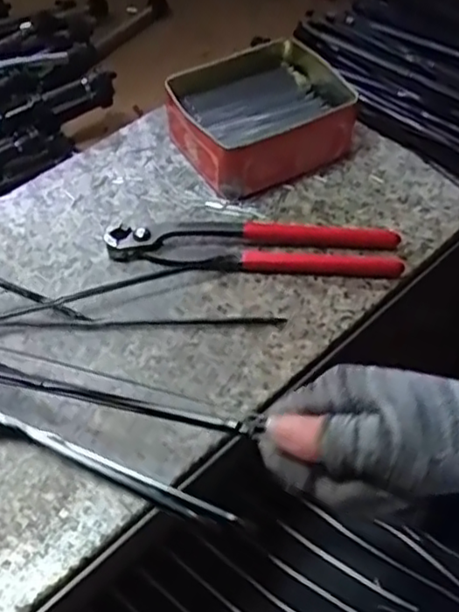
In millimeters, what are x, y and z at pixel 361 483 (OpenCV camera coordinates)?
(60, 80, 300)

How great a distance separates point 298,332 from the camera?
42.5 centimetres

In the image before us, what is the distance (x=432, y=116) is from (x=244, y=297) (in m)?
0.22

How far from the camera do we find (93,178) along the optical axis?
51.8 centimetres

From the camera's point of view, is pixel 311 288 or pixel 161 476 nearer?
pixel 161 476

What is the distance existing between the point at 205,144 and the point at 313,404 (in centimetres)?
24.2

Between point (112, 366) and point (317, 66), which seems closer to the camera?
point (112, 366)

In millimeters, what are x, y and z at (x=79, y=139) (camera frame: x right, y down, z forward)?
(-132, -146, 594)

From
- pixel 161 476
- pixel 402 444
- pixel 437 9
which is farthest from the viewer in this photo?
pixel 437 9

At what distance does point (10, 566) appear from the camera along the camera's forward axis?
1.087 feet

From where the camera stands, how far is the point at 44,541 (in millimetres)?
339

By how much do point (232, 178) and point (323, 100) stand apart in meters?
0.11

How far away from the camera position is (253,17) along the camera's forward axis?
71.2 centimetres

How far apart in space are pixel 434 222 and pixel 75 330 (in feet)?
0.86

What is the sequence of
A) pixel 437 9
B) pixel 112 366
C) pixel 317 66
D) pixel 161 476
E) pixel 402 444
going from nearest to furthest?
pixel 402 444 < pixel 161 476 < pixel 112 366 < pixel 317 66 < pixel 437 9

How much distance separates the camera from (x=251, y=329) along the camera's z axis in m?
0.42

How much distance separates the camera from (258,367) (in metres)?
0.41

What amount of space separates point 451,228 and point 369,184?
0.235ft

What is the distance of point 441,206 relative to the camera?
492 mm

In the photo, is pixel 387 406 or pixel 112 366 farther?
pixel 112 366

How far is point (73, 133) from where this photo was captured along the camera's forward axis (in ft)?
1.94

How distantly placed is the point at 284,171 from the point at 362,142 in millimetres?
76

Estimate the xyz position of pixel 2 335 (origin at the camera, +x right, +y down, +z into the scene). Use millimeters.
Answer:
(-143, 19, 418)
